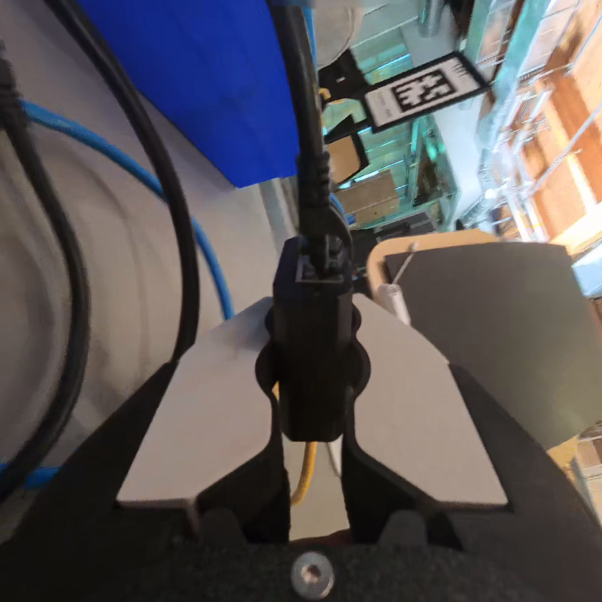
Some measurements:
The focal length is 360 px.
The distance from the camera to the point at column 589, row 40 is 349 cm.
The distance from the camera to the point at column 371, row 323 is 11 cm.
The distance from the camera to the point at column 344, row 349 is 10 cm.
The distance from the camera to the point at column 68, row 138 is 17 cm.
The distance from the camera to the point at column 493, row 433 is 7 cm.
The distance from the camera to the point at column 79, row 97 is 19 cm.
